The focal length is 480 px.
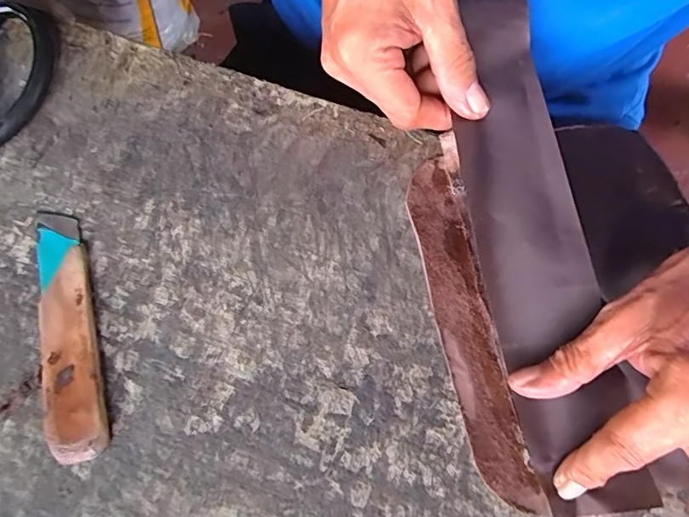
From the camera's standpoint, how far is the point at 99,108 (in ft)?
0.94

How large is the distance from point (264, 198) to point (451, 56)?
0.12 meters

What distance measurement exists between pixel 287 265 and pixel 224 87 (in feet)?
0.39

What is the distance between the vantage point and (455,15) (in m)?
0.23

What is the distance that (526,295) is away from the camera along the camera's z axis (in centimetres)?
24.1

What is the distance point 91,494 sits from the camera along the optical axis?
0.774 ft

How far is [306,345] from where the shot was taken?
0.830 ft

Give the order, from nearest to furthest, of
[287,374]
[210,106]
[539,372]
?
1. [539,372]
2. [287,374]
3. [210,106]

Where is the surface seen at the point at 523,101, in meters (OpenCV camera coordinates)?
(0.095, -0.083, 0.255)

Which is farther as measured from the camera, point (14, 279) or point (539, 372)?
point (14, 279)

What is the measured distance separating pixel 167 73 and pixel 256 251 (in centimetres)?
12.6

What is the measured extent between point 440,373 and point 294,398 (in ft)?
0.25

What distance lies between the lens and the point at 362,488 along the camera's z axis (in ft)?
0.77

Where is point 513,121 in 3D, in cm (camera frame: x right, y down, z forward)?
(9.0, -7.3, 25.6)

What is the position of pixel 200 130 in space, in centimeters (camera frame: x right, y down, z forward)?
(-8.5, -7.5, 28.3)

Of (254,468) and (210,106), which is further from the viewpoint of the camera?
(210,106)

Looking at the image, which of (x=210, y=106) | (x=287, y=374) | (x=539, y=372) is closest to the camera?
(x=539, y=372)

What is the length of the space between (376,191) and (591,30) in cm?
15.8

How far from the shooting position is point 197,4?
1.29m

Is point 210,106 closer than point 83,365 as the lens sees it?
No

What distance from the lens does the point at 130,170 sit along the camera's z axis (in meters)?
0.28

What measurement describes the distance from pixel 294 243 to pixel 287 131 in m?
0.07

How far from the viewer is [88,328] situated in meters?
0.25
